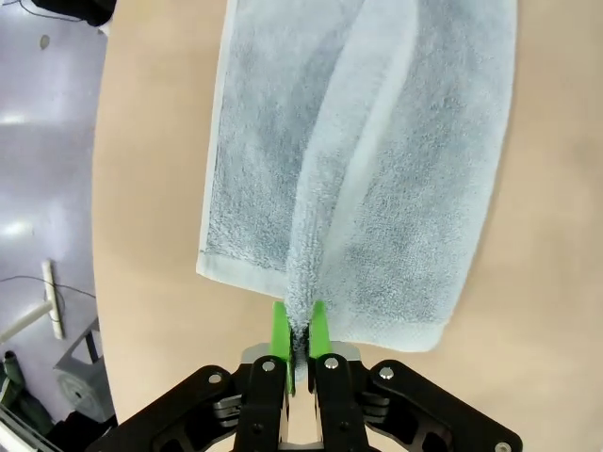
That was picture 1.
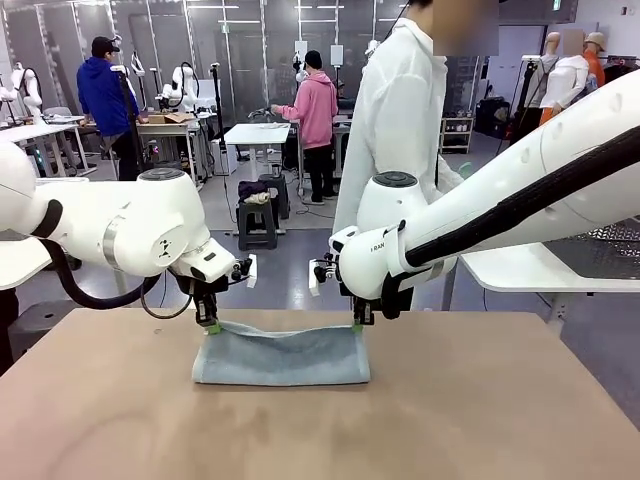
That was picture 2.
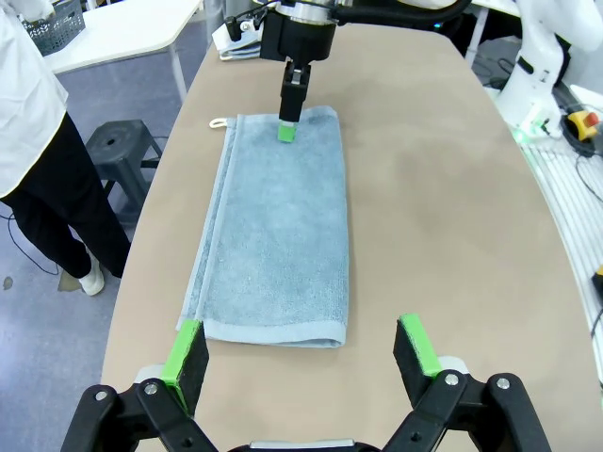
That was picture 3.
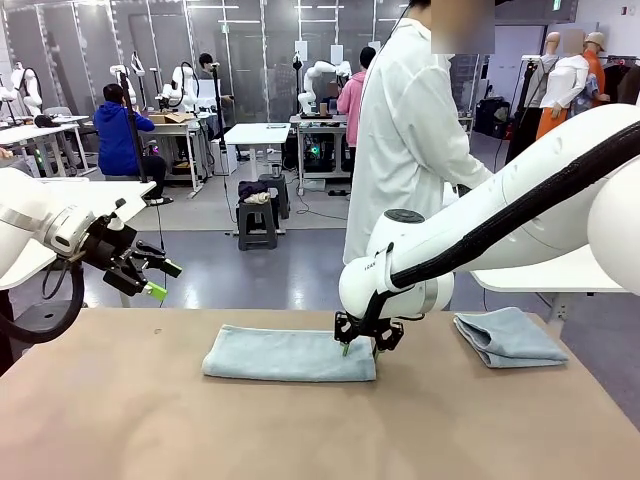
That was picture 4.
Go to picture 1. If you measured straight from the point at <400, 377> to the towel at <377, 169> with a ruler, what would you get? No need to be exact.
about 0.13 meters
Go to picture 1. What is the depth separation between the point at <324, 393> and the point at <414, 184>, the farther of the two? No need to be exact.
about 0.10 meters
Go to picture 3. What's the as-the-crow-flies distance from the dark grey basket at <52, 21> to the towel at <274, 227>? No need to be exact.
about 1.15 meters
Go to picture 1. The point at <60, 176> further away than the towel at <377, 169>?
yep
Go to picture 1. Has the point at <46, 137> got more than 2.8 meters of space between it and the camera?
nope
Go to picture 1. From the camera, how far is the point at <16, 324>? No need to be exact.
about 1.24 meters
